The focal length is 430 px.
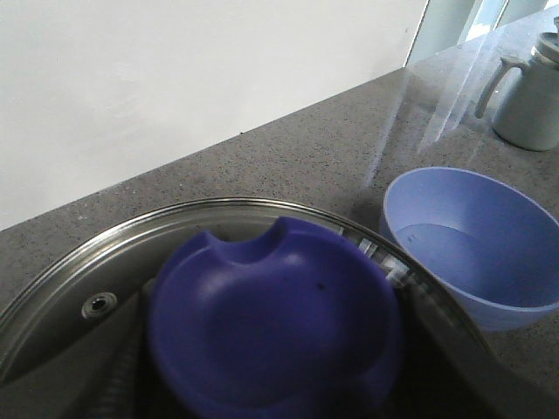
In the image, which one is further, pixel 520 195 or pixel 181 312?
pixel 520 195

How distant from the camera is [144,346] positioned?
3.48 inches

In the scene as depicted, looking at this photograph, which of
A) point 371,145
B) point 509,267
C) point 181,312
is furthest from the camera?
point 371,145

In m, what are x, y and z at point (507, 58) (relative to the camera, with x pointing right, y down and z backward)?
(0.285, -0.168, -0.547)

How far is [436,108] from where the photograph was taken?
615 mm

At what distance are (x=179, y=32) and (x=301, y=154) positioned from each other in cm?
18.6

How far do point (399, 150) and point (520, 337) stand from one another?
245 millimetres

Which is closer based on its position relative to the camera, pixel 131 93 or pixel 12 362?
pixel 12 362

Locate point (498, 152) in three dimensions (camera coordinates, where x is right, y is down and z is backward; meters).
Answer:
(0.278, -0.051, -0.553)

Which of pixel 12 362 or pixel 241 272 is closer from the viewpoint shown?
pixel 241 272

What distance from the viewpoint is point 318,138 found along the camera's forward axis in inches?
20.01

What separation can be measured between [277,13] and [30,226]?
296mm

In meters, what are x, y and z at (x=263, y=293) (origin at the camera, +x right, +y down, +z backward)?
(-0.004, 0.024, -0.101)

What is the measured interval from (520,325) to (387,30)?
0.450 meters

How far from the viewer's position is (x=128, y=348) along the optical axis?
0.268 feet

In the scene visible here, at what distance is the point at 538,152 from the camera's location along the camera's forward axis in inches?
22.42

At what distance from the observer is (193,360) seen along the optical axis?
89 millimetres

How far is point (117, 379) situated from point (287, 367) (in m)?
0.034

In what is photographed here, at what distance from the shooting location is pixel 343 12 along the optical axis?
1.676ft

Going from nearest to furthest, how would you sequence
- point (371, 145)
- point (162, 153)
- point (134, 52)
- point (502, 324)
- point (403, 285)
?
point (403, 285) → point (502, 324) → point (134, 52) → point (162, 153) → point (371, 145)

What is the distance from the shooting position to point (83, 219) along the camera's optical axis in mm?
360

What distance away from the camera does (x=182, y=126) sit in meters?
0.417

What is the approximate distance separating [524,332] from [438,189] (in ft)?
0.436
